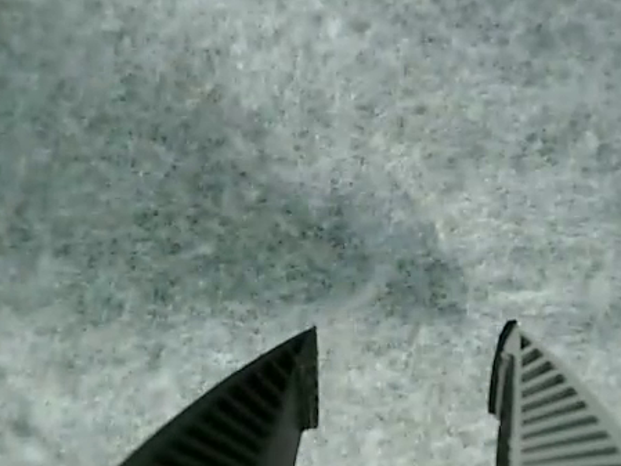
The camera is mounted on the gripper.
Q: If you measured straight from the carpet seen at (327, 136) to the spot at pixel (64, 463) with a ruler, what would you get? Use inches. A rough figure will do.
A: 4
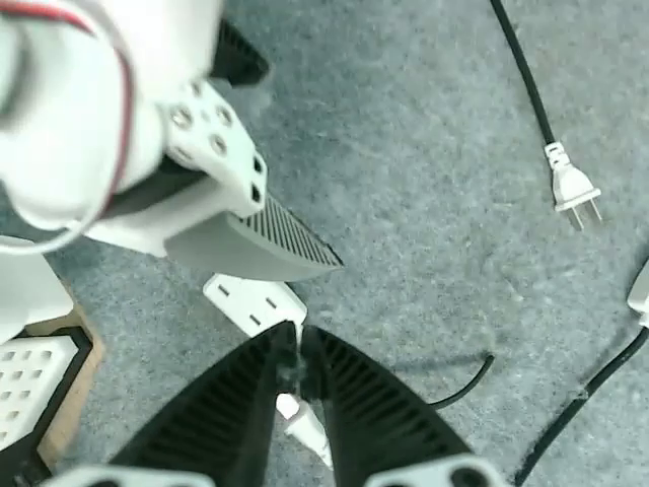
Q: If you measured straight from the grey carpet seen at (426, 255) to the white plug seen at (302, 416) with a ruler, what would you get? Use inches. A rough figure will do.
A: 4
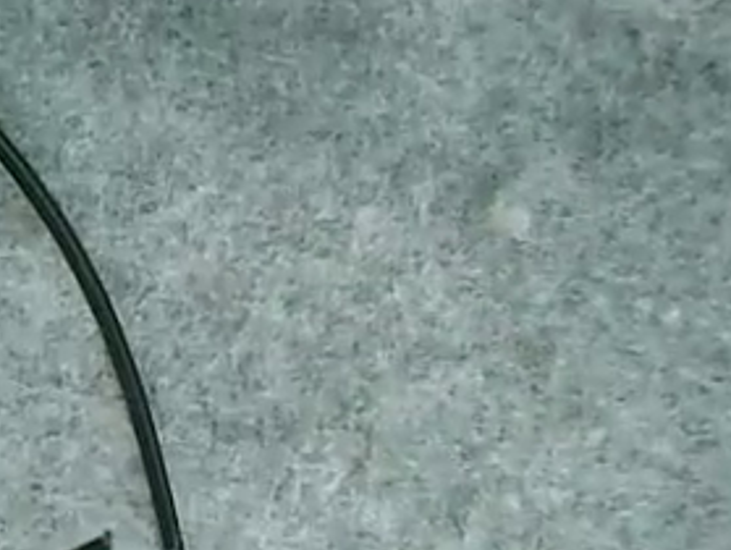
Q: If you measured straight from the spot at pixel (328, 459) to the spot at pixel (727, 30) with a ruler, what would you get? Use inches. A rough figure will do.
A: 4
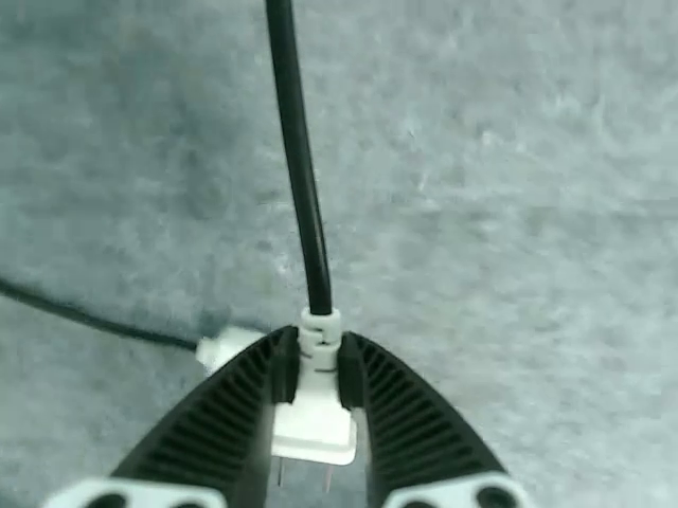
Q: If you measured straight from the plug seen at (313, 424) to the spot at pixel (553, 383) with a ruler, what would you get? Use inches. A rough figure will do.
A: 6
